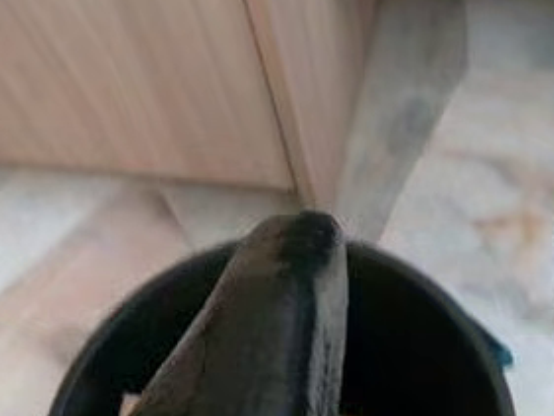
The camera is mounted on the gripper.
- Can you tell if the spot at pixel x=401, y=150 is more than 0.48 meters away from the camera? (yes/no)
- Yes.
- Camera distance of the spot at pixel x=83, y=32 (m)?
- 0.690 meters.
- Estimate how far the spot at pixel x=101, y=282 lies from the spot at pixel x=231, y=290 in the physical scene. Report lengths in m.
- 0.833 meters.
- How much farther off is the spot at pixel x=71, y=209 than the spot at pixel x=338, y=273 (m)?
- 0.847 meters.
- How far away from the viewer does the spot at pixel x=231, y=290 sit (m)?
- 0.075 meters.
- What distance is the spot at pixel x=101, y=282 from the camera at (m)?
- 0.885 meters.
